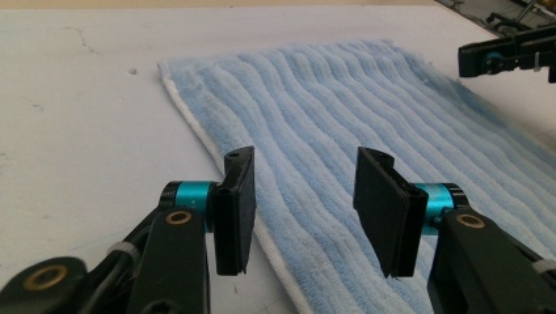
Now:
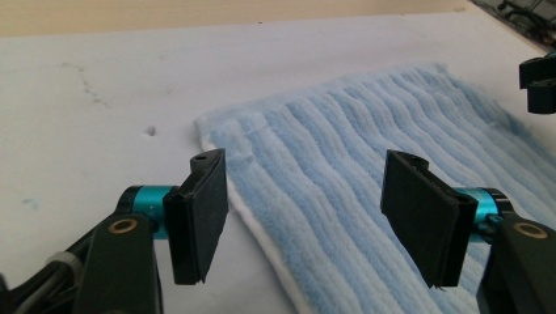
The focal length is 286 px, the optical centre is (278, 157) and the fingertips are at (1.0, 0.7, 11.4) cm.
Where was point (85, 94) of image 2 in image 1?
[83, 47]
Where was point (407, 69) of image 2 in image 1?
[353, 40]
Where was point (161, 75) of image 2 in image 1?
[142, 36]
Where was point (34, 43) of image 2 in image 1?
[44, 13]
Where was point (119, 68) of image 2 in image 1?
[110, 31]
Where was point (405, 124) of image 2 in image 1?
[342, 76]
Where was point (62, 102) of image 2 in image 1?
[64, 51]
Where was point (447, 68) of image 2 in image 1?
[393, 41]
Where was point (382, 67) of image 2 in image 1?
[333, 39]
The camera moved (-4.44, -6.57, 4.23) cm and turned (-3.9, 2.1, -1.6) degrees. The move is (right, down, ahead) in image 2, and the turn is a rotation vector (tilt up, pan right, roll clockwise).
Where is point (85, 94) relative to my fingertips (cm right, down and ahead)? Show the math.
Match in image 1: (83, 47)
Lens distortion: small
Corrected for the turn = (83, 47) rotated by (3.9, -2.1, 1.6) degrees = (65, 15)
Disparity in y = 15 - 94 = -79 px
Pixels from centre = 15 - 157 = -142 px
Depth = (focal length · move down - pixels from centre · move ahead) / disparity = (286 · (-6.57) - (-142) · 4.23) / (-79) = (-1879.02 - (-600.66)) / (-79) = -1278.36 / (-79) = 16.2 cm
Right of the camera = (x - centre x) · depth / focal length = (85 - 278) · 16.2 / 286 = -10.9 cm
Down from the camera = (y - centre y) · depth / focal length = (94 - 157) · 16.2 / 286 = -3.6 cm
Offset = (right, down, depth) - fingertips = (-10.9, -3.6, 16.2) - (1.0, 0.7, 11.4) = (-11.9, -4.3, 4.8) cm
Would closing now pinch that exact spot? no
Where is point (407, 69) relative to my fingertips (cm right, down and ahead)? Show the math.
Match in image 1: (353, 40)
Lens distortion: small
Corrected for the turn = (353, 40) rotated by (3.9, -2.1, 1.6) degrees = (348, 20)
Disparity in x = 348 - 407 = -59 px
Pixels from centre = 348 - 278 = 70 px
Depth = (focal length · move right - pixels from centre · move ahead) / disparity = (286 · (-4.44) - 70 · 4.23) / (-59) = (-1269.84 - 296.1) / (-59) = -1565.94 / (-59) = 26.5 cm
Right of the camera = (x - centre x) · depth / focal length = (407 - 278) · 26.5 / 286 = 12.0 cm
Down from the camera = (y - centre y) · depth / focal length = (69 - 157) · 26.5 / 286 = -8.2 cm
Offset = (right, down, depth) - fingertips = (12.0, -8.2, 26.5) - (1.0, 0.7, 11.4) = (11.0, -8.9, 15.1) cm
Would closing now pinch that exact spot? no
